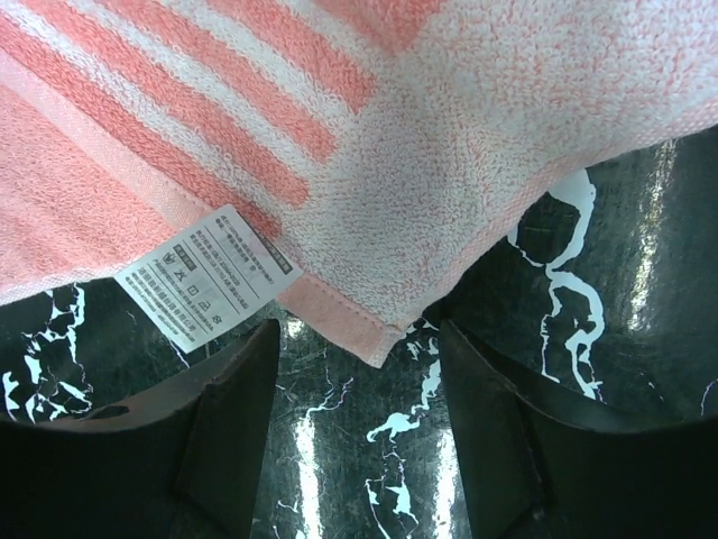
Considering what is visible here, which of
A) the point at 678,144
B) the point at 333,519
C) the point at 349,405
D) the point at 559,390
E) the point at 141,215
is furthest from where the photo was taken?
the point at 333,519

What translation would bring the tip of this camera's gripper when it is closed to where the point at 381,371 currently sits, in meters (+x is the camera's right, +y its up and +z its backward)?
(0.009, -0.016, -0.013)

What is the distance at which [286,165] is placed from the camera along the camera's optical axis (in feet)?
0.431

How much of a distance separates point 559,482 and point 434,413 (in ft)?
0.352

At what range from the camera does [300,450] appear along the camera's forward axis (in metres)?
0.183

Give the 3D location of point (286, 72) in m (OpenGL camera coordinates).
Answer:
(-0.021, 0.056, -0.121)

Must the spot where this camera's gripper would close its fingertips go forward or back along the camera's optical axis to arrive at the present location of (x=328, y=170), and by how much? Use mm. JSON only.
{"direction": "back", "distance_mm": 21}

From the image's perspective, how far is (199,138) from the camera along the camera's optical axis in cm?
13.4

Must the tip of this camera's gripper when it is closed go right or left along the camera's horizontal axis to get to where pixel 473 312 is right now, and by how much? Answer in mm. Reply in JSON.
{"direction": "right", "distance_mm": 39}

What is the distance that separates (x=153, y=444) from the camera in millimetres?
61

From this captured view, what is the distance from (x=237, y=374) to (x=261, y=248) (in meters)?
0.048

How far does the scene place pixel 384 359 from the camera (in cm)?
16.0

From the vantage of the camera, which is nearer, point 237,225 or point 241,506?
point 241,506

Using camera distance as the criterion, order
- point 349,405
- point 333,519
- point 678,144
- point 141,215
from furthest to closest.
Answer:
point 333,519, point 349,405, point 141,215, point 678,144

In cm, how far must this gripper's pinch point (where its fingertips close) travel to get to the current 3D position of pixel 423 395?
3.8

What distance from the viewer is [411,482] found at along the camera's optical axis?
179mm

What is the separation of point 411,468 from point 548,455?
0.124 meters

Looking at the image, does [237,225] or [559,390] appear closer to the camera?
[559,390]

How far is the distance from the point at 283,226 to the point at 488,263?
0.067 metres

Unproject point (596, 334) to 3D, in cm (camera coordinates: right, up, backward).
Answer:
(7.7, -2.0, -14.4)

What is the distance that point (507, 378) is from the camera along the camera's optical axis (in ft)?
0.307

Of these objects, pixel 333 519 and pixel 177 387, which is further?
pixel 333 519

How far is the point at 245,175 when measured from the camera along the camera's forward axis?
13.5 cm

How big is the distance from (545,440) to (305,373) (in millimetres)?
116

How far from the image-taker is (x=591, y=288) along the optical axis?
0.139 metres

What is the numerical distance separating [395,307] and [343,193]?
0.126 ft

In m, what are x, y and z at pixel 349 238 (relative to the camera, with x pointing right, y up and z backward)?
(-0.004, 0.011, -0.134)
